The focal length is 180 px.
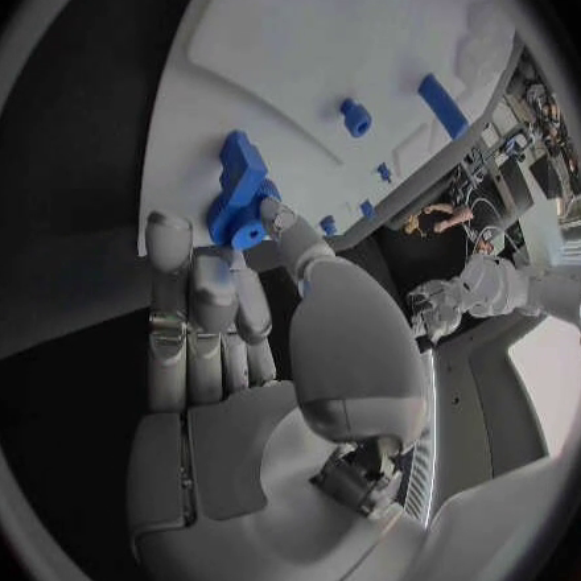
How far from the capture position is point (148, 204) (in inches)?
3.01

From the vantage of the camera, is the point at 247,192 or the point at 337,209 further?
the point at 337,209

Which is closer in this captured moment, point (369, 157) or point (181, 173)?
point (181, 173)

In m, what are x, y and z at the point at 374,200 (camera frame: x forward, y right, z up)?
(0.300, 0.161, 0.135)

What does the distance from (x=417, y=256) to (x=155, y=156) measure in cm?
300.8

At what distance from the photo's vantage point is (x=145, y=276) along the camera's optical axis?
14.4 centimetres

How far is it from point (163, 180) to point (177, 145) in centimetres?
1.9

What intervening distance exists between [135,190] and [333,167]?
15.5 centimetres

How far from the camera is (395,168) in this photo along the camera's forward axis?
0.702 feet

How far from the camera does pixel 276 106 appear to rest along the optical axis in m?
0.06

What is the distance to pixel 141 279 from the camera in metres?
0.14

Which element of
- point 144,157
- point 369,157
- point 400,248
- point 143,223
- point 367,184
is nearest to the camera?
point 144,157

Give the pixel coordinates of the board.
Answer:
(336, 44)

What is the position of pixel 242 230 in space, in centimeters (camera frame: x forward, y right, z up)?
(12.3, -3.5, 3.5)

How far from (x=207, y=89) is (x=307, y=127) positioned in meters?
0.05

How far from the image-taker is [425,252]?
7.202 ft

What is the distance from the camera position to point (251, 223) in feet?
0.40

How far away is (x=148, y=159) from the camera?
57mm
